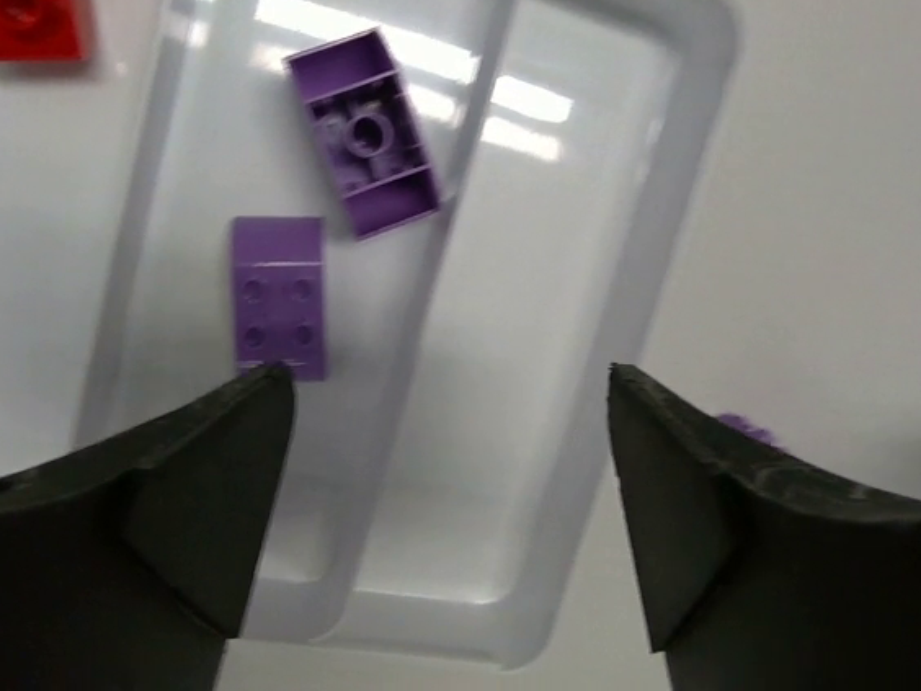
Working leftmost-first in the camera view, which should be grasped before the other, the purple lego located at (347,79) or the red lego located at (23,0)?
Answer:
the red lego
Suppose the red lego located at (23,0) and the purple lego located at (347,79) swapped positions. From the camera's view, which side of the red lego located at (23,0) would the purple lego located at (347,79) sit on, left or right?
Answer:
left
